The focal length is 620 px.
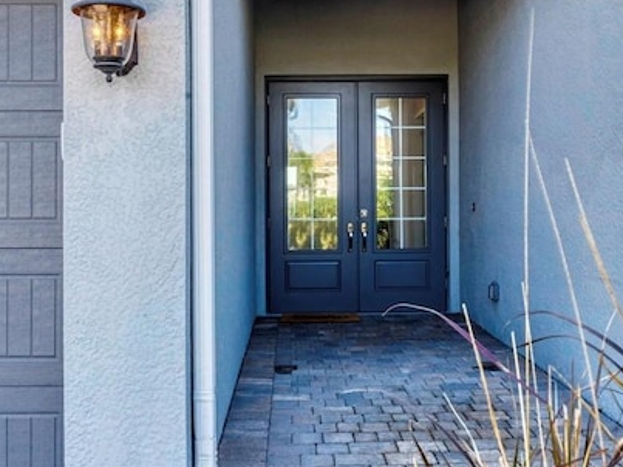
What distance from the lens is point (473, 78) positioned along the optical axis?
609 cm

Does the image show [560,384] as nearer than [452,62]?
Yes

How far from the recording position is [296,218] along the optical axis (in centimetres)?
685

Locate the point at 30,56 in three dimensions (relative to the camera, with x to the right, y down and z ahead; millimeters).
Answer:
(-1175, -740, 2550)

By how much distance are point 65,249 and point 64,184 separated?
0.24m

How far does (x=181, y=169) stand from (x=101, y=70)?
0.45 metres

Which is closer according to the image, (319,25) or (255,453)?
(255,453)

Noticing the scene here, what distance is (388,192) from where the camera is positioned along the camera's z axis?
6851mm

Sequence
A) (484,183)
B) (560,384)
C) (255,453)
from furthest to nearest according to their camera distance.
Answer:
(484,183) → (560,384) → (255,453)

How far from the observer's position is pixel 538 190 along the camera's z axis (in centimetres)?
442

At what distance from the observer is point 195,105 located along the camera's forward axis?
2.45 metres

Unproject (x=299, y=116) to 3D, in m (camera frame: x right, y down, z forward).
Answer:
(-0.14, -1.30, 6.78)

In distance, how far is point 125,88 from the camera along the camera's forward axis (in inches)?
89.1

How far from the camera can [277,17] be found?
261 inches

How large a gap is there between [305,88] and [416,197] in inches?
67.8

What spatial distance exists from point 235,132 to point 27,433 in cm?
243

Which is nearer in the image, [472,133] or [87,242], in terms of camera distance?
[87,242]

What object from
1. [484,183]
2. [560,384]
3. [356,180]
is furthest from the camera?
[356,180]

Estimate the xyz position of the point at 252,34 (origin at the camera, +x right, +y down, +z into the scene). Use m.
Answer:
(-0.59, -2.01, 6.15)

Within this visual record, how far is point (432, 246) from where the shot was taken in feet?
22.5

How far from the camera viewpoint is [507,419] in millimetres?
3555

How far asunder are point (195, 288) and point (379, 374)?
2.43 meters

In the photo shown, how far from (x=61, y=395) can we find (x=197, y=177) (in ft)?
3.54
